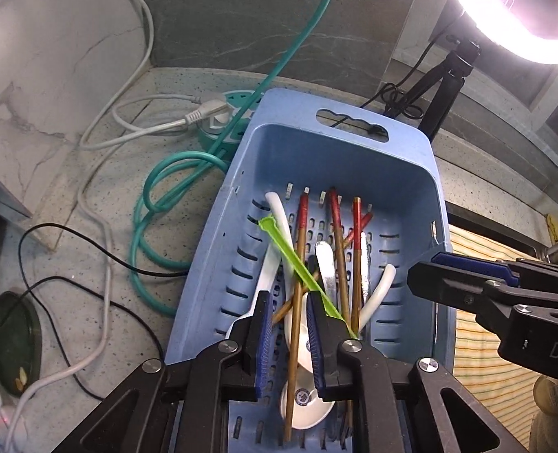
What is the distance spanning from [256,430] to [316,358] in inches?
5.73

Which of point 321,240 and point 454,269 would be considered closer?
point 454,269

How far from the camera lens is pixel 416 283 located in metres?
0.12

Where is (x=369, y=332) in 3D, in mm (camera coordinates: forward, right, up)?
(199, 80, -94)

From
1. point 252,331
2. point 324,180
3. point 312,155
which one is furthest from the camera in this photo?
point 324,180

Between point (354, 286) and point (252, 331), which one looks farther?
point (354, 286)

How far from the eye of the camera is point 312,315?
0.10 m

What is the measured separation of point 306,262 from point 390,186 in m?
0.11

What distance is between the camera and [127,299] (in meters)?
0.20

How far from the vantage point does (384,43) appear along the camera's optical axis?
23.4cm

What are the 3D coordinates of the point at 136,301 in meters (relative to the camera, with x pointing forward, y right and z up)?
(0.202, -0.136, -0.070)

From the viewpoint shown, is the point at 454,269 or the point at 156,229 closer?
the point at 454,269

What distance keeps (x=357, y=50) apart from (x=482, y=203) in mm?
312

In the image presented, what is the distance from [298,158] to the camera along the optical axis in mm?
229

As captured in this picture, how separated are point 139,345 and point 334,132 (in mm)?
262

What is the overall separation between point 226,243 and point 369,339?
5.82 inches

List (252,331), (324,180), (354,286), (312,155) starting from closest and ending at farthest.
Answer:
(252,331)
(354,286)
(312,155)
(324,180)

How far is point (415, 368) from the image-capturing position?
6.2cm

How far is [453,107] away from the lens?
0.960 ft

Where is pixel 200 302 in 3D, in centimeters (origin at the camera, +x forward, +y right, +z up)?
(13.9, -4.7, -4.4)

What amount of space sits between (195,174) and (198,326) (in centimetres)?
17.3

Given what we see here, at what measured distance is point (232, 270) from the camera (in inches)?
8.23

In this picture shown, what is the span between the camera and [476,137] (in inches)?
11.75
